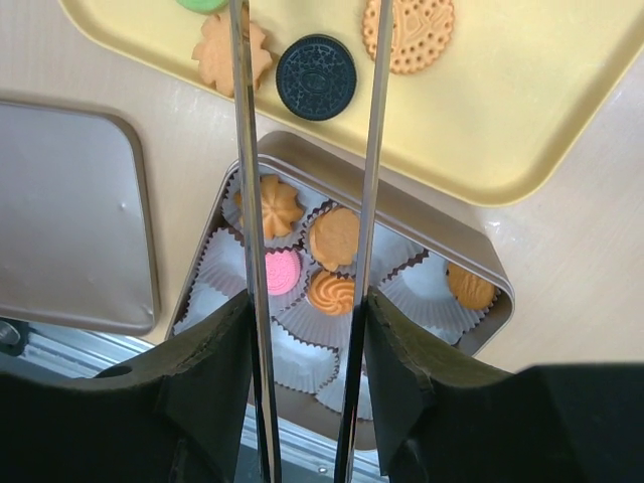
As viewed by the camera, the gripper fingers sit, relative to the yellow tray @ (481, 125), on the left.
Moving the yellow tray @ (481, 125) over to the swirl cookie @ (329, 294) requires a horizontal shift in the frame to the left.
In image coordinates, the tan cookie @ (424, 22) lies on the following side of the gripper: right.
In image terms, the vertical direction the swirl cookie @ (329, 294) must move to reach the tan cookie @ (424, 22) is up.
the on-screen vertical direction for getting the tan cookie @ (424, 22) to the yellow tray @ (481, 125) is down
